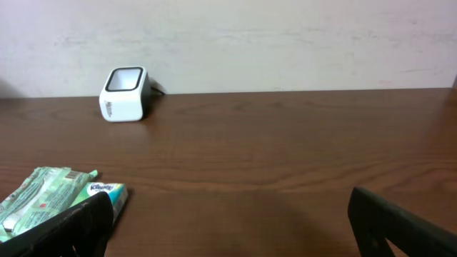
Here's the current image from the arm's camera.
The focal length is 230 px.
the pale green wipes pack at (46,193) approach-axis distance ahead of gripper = 15 cm
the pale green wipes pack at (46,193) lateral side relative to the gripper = left
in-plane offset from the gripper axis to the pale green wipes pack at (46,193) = left by 22 cm / down by 12 cm
